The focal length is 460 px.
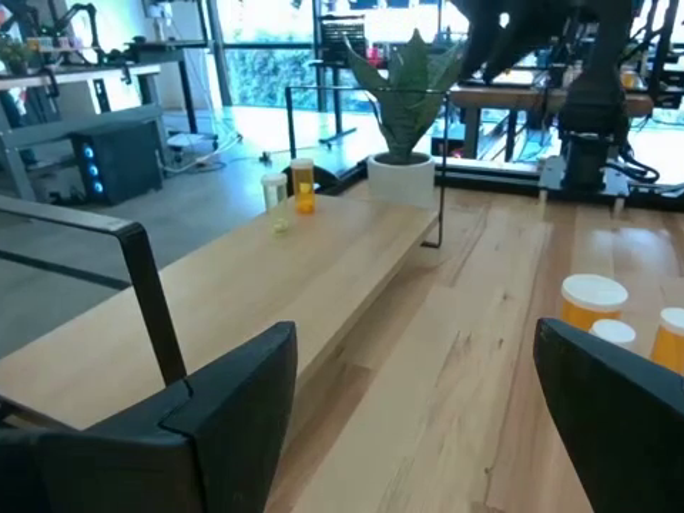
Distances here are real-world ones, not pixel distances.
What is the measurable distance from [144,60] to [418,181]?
12.130 feet

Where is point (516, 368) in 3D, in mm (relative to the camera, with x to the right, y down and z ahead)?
(139, 89, 355)

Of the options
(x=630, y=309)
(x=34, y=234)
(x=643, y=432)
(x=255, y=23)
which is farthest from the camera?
(x=255, y=23)

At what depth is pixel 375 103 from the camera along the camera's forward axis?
2.025 ft

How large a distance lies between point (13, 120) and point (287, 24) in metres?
2.308

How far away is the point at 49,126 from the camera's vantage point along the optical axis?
3.025 metres

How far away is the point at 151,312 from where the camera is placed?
18.4 centimetres

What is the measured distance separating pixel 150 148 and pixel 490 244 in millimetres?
3392

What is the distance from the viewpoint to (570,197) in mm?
677

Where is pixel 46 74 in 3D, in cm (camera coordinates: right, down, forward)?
(-175.6, -108.4, 286.6)

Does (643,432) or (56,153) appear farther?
(56,153)

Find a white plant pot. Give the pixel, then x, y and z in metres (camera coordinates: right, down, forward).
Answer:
[401, 175], at (0.080, -0.107, 0.614)

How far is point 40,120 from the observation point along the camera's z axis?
122.72 inches

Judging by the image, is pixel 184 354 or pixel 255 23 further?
pixel 255 23

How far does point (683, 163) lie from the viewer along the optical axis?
264.6 cm

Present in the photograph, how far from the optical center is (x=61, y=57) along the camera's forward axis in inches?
124.56

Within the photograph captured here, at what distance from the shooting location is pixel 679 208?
0.637m

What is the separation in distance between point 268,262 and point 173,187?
3382 mm
